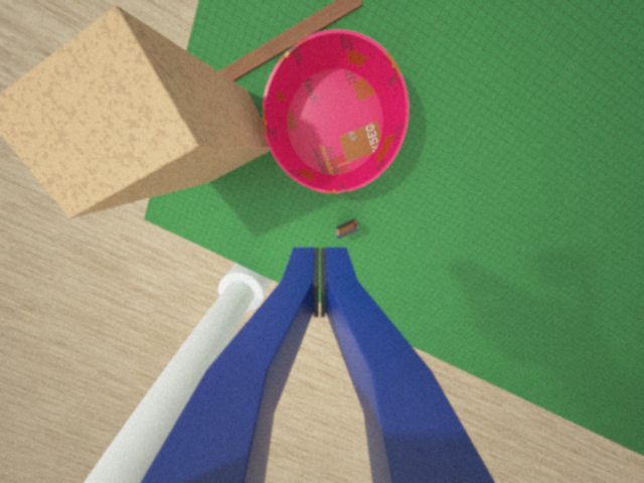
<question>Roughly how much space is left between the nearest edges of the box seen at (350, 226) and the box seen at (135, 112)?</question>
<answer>Approximately 170mm</answer>
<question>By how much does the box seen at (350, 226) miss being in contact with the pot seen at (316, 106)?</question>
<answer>Approximately 65mm</answer>
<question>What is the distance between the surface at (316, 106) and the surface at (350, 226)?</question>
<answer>Approximately 196mm</answer>
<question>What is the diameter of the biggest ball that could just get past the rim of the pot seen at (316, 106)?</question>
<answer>Approximately 180mm</answer>
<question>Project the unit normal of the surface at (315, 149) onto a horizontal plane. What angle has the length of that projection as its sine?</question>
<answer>Approximately 0°</answer>
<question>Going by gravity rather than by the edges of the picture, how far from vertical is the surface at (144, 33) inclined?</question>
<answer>Approximately 0°</answer>
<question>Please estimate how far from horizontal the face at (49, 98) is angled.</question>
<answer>Approximately 0°</answer>
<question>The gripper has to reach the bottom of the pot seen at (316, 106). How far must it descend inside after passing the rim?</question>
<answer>Approximately 78mm</answer>
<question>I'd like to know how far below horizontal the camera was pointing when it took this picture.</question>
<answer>Approximately 69°</answer>
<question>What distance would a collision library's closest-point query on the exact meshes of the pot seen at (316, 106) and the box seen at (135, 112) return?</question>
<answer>Approximately 10mm</answer>
